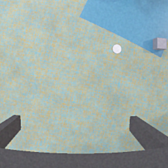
From where this photo was taken, how far away is the coin @ (x=117, y=48)?
0.407 metres
Looking at this photo, what's the depth of the cube @ (x=159, y=44)?
0.388 metres
What's the spatial distance between the cube @ (x=159, y=44) and point (x=20, y=46)?
0.318 metres
need distance the coin @ (x=117, y=48) to point (x=2, y=5)
0.294 metres
